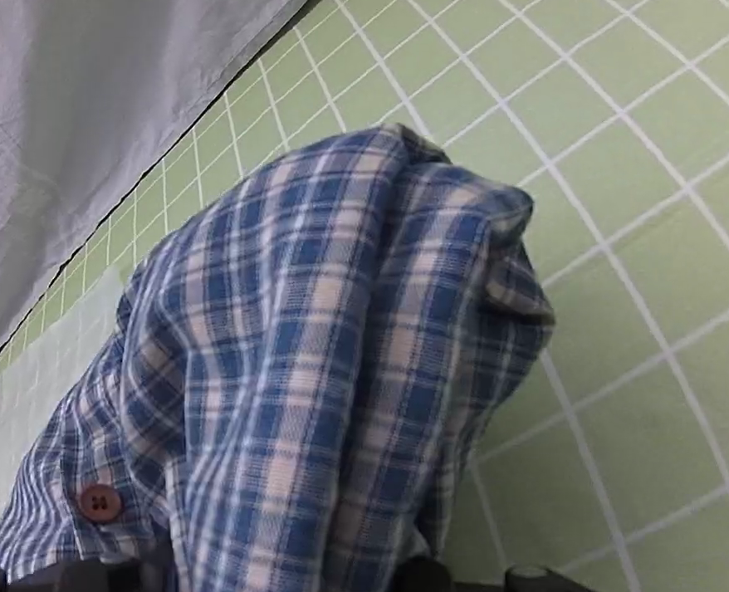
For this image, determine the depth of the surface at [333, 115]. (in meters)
about 0.304 m
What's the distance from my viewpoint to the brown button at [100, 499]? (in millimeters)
about 118 mm
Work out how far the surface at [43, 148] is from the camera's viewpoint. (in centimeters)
about 44.7 cm
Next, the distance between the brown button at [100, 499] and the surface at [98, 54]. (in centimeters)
about 39.8 cm
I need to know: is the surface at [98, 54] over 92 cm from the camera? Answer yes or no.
no
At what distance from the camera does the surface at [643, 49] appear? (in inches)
about 7.9 in
